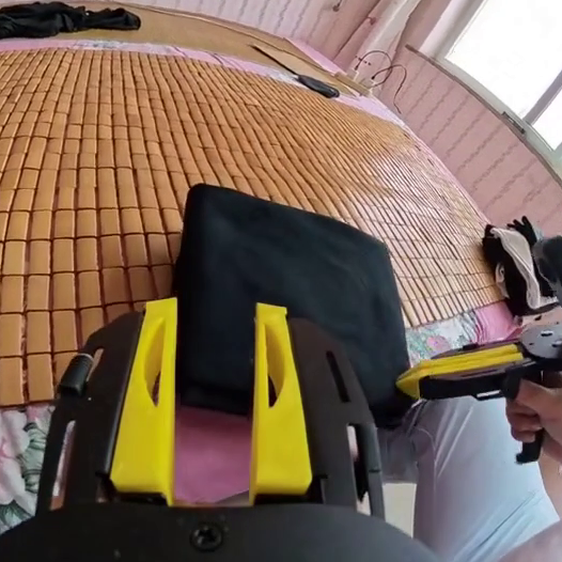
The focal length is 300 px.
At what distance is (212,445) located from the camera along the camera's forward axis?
0.829 ft

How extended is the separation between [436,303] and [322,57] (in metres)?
2.066

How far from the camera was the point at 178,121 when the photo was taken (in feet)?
1.805

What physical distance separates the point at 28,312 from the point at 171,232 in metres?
0.201

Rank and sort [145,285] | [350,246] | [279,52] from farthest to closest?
[279,52] > [350,246] > [145,285]

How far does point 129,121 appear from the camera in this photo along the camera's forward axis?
48.0 centimetres

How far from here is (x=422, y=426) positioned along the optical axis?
518 mm

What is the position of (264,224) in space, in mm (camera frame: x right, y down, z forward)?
(-17, -62, 332)

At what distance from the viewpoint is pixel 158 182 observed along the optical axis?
415 mm

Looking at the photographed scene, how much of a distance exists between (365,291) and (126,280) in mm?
286

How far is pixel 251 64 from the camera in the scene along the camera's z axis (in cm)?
103.0

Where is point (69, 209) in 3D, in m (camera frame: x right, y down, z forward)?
(-0.263, -0.096, 0.313)

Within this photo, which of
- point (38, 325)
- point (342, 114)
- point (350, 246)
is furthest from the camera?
point (342, 114)

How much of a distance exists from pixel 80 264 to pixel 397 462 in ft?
2.220

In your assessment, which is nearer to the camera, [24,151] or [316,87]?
[24,151]

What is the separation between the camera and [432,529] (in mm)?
312

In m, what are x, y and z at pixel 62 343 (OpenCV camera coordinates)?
(-0.206, 0.059, 0.230)

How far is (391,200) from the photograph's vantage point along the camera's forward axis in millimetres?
759

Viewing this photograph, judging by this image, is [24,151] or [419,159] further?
[419,159]

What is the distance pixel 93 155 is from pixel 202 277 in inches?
12.60

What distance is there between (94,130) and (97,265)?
304 mm

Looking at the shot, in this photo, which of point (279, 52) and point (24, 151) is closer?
point (24, 151)

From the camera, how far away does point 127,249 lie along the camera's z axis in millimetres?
323
